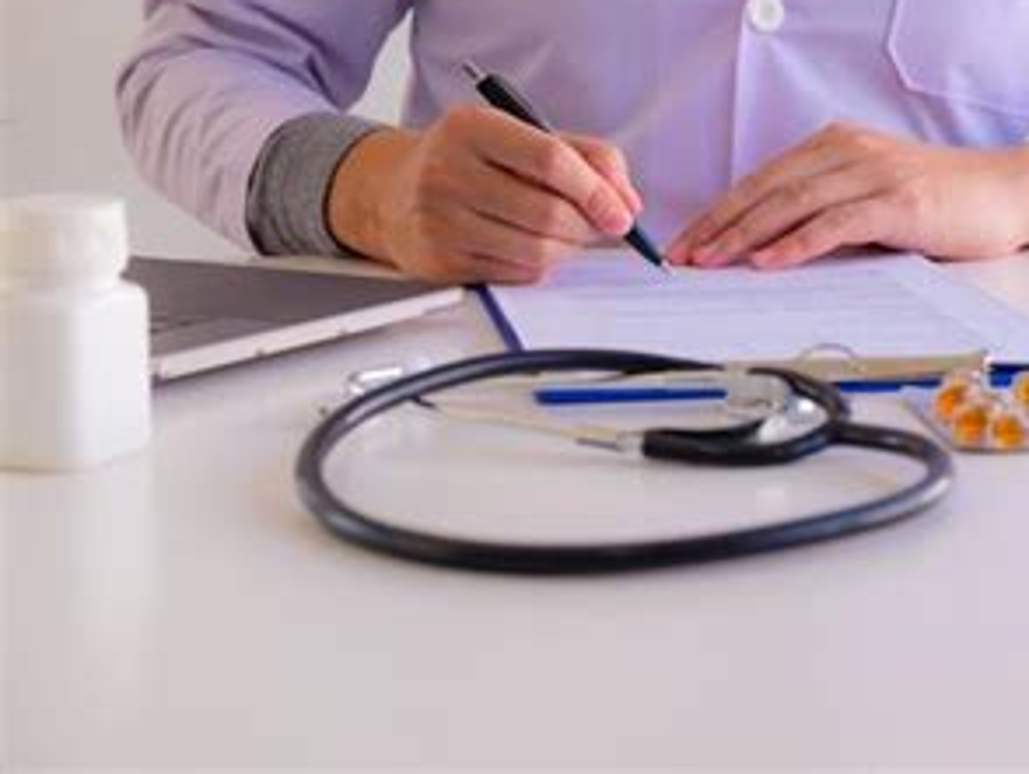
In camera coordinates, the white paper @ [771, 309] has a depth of 128 cm.
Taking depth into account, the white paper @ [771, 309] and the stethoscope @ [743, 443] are 23 cm apart.
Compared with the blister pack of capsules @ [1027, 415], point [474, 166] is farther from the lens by 25 cm.
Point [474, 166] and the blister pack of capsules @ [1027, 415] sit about 34 cm from each other.
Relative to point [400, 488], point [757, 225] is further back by 37 cm.
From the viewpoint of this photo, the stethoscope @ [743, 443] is 105 cm away.
